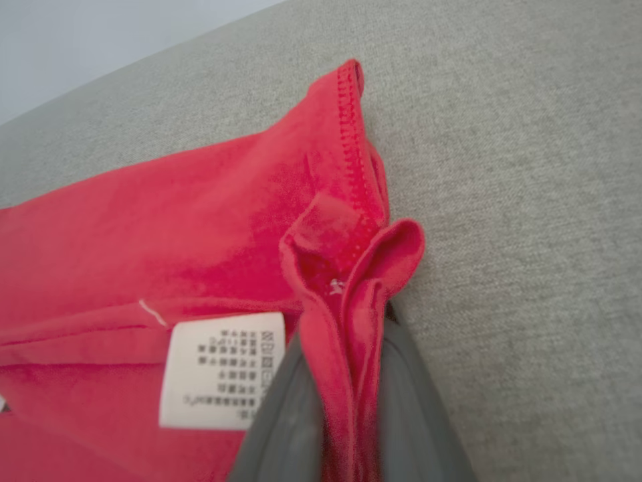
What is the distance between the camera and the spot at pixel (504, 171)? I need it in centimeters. I'd say 10.1cm.
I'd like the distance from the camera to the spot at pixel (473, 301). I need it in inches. It's about 3.3in away.
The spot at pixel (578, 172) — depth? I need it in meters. It's about 0.092m away.
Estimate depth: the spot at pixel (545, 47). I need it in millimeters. Around 127mm.
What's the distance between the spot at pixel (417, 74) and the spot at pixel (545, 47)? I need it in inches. Best guess: 2.1in.
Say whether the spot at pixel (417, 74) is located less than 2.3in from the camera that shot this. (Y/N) N
